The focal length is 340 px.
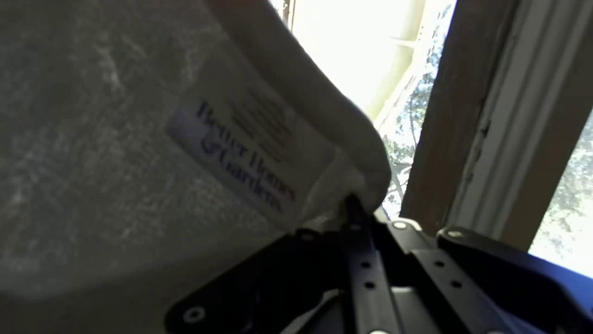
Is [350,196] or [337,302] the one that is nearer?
[337,302]

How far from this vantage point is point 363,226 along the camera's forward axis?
127 mm

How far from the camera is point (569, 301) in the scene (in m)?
0.091

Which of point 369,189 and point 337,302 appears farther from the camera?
point 369,189

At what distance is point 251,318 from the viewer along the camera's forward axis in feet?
0.283

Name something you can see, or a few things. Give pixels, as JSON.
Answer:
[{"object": "towel", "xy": [116, 185]}]

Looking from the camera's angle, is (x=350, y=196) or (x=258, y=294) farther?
(x=350, y=196)

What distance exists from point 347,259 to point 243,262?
3.2 cm

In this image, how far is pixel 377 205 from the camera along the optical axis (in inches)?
5.89

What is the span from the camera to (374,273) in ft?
0.305

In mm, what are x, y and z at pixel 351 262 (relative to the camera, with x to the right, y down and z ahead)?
(15, 27, 98)

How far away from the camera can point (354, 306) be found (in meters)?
0.078

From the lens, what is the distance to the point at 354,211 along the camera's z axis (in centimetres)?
14.2

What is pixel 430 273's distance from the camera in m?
0.093

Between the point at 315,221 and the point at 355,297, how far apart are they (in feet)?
0.243

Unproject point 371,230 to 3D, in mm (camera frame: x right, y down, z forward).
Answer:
(27, 23, 127)
